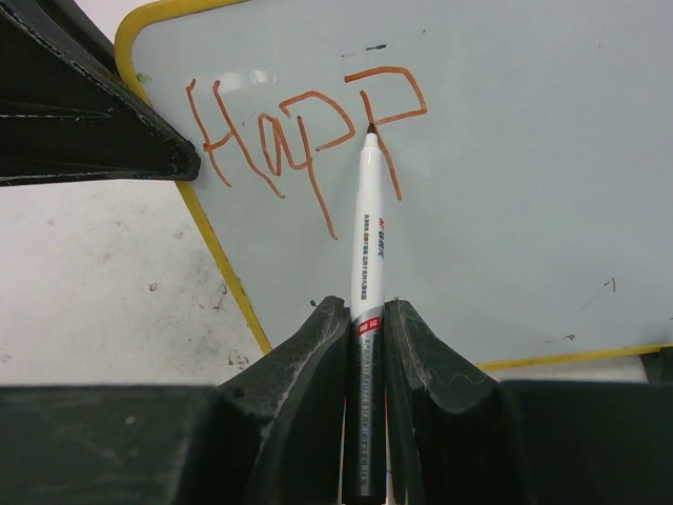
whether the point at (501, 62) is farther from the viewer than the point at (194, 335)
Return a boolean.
False
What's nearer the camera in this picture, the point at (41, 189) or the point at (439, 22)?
The point at (439, 22).
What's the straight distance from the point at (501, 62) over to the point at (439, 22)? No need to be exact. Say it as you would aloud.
Three centimetres.
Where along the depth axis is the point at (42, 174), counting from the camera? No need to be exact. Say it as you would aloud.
Seventeen centimetres.
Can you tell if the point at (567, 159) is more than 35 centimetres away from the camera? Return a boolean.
False
